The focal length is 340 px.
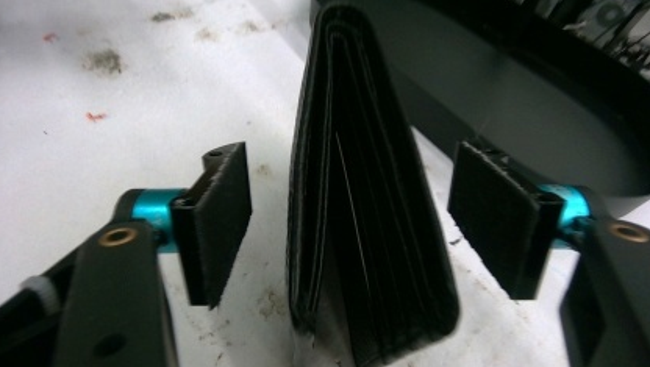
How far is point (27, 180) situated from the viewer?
0.586 ft

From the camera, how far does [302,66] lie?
255 mm

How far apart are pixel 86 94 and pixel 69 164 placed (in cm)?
5.9

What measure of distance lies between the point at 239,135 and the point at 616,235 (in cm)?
18.5

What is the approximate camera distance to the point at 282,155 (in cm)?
20.3

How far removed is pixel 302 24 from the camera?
0.946 ft

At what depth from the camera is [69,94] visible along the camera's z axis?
0.217 m

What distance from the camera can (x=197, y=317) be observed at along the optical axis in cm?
14.6

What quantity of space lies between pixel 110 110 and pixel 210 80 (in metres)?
0.066

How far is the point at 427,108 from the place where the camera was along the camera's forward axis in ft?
0.699

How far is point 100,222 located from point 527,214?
18.4 cm

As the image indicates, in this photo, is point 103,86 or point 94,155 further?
point 103,86

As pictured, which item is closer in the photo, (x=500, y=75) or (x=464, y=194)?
(x=464, y=194)

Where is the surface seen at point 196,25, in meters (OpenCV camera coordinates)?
(-0.105, -0.128, 0.274)

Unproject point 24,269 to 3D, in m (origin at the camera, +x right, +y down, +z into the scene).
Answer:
(-0.137, 0.039, 0.152)

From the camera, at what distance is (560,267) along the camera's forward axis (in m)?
0.178

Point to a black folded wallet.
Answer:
[367,231]

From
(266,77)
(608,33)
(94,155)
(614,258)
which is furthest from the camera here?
(608,33)
